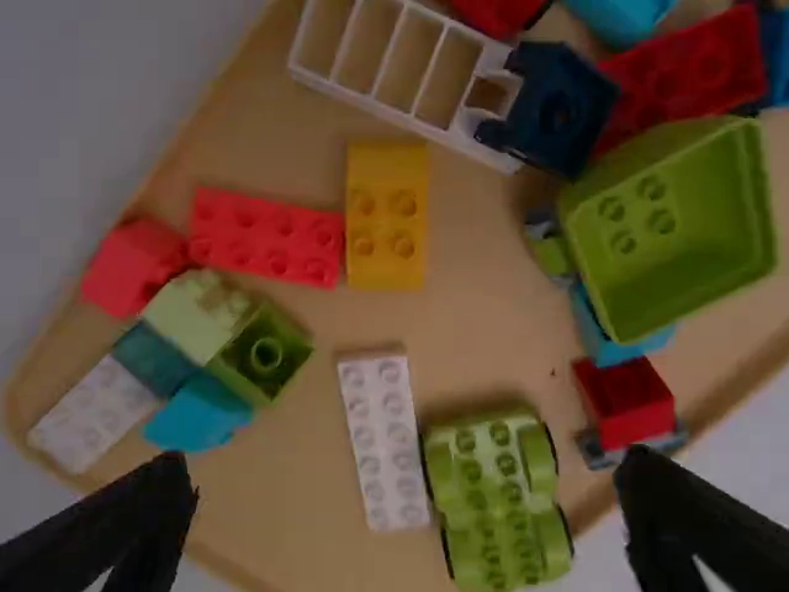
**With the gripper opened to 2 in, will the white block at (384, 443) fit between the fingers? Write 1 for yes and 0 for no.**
1

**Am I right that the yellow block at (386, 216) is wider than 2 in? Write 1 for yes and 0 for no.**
0

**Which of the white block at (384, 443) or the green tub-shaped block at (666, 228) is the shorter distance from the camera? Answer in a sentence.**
That would be the green tub-shaped block.

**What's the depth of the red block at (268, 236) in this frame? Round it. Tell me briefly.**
Roughly 8 in.

